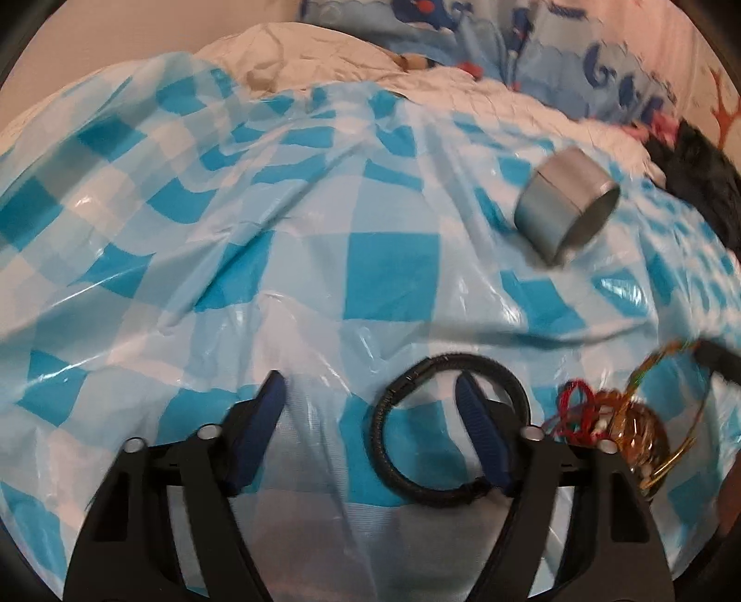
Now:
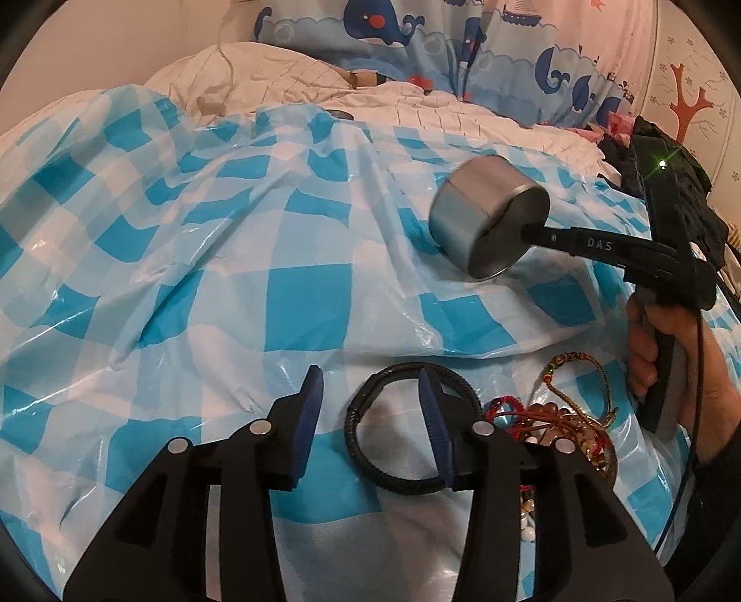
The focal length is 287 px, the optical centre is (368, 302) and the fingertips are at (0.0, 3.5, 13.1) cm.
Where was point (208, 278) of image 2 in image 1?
[281, 238]
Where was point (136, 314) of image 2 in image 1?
[196, 274]
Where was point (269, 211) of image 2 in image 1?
[345, 177]
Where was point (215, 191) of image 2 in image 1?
[281, 157]
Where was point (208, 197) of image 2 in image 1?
[274, 162]
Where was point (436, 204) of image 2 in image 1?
[526, 192]
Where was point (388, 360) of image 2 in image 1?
[472, 336]
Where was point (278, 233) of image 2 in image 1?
[357, 198]
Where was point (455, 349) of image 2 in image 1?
[537, 327]
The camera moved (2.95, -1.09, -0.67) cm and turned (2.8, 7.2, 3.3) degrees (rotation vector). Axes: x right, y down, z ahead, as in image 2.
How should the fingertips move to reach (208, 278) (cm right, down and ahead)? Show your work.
In image 1: (281, 238)
Lens distortion: too large to triangulate
Depth ~ 17.6 cm
Right of the camera ~ -11.1 cm
Down from the camera ~ -1.7 cm
From the fingertips = (right, down, depth) - fingertips = (-11.1, -1.7, 17.6) - (0.0, 3.5, 13.1) = (-11.1, -5.2, 4.5) cm
Would the fingertips close on that exact spot? no
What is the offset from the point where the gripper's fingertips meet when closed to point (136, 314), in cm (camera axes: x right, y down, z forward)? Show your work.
In image 1: (196, 274)
Lens distortion: too large to triangulate
Depth ~ 14.4 cm
Right of the camera ~ -15.4 cm
Down from the camera ~ 0.8 cm
From the fingertips = (right, down, depth) - fingertips = (-15.4, 0.8, 14.4) - (0.0, 3.5, 13.1) = (-15.4, -2.7, 1.3) cm
Would the fingertips close on that exact spot? no
